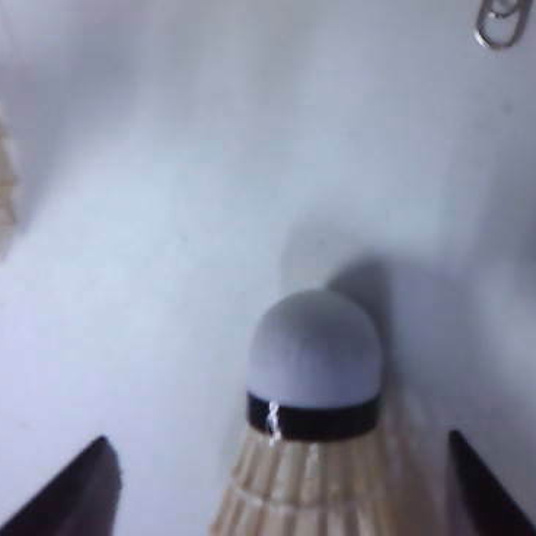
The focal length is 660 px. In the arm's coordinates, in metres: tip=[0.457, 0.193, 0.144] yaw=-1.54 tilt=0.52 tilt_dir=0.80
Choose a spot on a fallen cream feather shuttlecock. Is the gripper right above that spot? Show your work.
Fallen cream feather shuttlecock: pixel (312, 421)
Going straight down, the gripper lands at: (373, 346)
Gap right in the image ≈ -0.008 m
Gap up in the image ≈ -0.012 m
Image right, in the arm's axes = (cos(yaw), sin(yaw)) = (cos(-1.54), sin(-1.54)) = (0.031, -1.000)
Image up, in the arm's axes = (-sin(yaw), cos(yaw)) = (1.000, 0.031)
Move = gap right × image right + gap up × image up = -0.008 × (0.031, -1.000) + (-0.012) × (1.000, 0.031) = (-0.012, 0.008) m
Target = tip + move = (0.457, 0.193) + (-0.012, 0.008) = (0.445, 0.201) m
Length of the move = √((-0.012)² + 0.008²) = 0.014 m
Lined up (within 0.02 m)? 0.014 < 0.02, so yes
